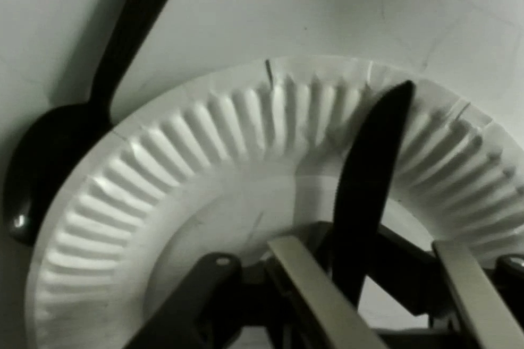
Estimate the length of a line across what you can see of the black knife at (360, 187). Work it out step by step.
True size ≈ 1.8 cm
Endpoints: (339, 182), (387, 195)
Size in pixels = √((387 - 339)² + (195 - 182)²) = 50 px
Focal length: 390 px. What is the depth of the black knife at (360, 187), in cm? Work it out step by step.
Distance from the camera = focal length · true size / size in pixels = 390 · 1.8 / 50 = 14.0 cm
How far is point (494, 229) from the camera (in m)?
0.155
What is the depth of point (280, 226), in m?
0.160
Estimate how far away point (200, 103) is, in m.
0.132
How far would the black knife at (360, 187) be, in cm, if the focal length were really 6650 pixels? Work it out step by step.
Distance from the camera = focal length · true size / size in pixels = 6650 · 1.8 / 50 = 239.4 cm
